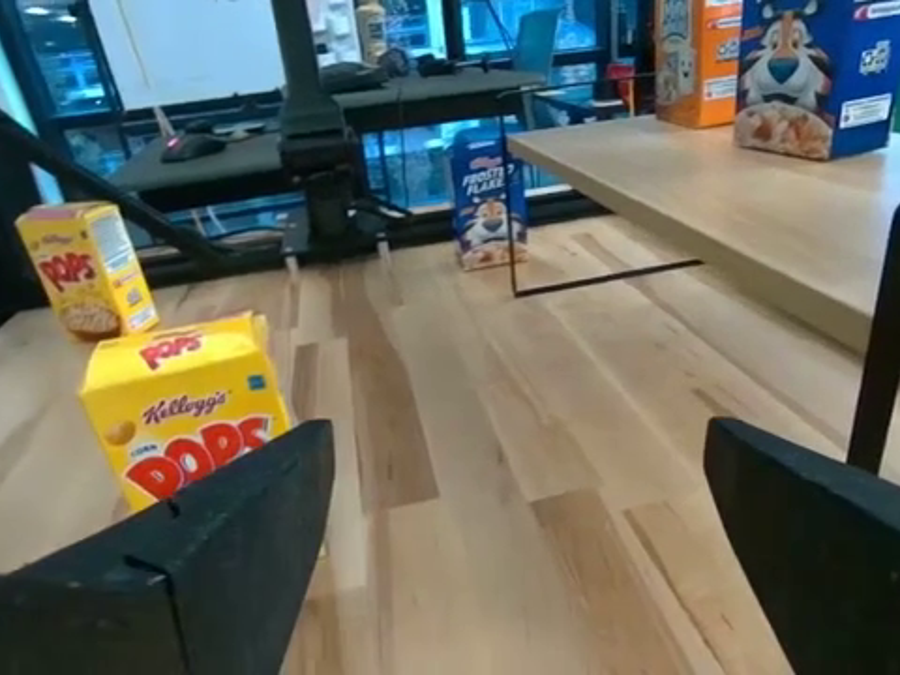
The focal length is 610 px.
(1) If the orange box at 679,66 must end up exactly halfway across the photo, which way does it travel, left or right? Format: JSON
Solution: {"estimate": "left"}
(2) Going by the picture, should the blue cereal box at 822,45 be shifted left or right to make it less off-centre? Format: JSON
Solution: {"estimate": "left"}
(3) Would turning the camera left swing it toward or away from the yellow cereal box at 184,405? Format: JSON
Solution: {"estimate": "toward"}
